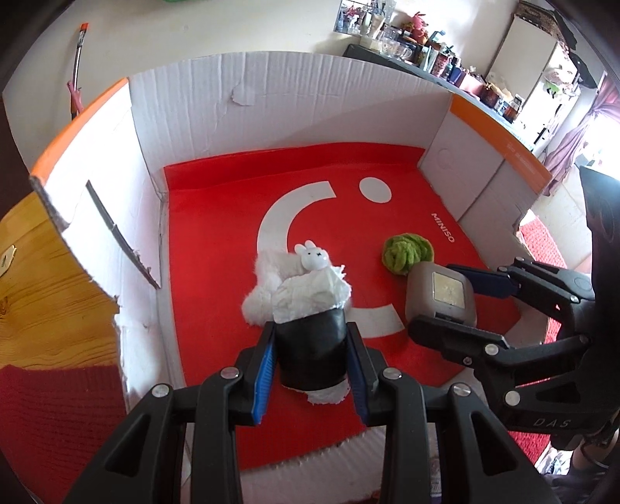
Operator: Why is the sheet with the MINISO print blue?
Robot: It isn't blue, the sheet with the MINISO print is red.
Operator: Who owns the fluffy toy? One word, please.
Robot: Unknown
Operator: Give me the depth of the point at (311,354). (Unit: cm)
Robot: Somewhere near 9.6 cm.
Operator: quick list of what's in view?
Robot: Open box, red sheet, white fluffy toy, green ball, black grippers, cluttered counter, curtain
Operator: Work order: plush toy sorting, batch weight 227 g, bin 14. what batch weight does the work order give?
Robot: The work order gives a batch weight of 227 g.
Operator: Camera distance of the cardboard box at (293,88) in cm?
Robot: It's roughly 13.4 cm from the lens.
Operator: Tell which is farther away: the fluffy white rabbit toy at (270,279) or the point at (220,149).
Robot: The point at (220,149) is further.
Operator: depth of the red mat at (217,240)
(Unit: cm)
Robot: The camera is 15.1 cm from the red mat at (217,240).
